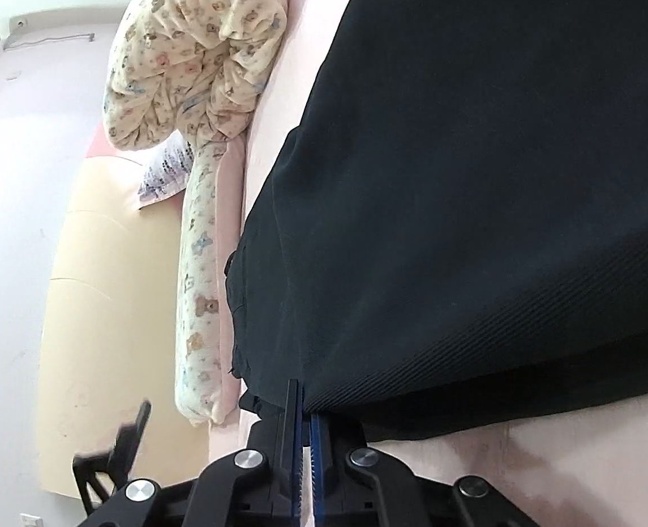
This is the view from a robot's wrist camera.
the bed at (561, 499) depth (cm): 6.1
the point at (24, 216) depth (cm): 99.5
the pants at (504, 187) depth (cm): 9.3
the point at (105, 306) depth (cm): 91.4
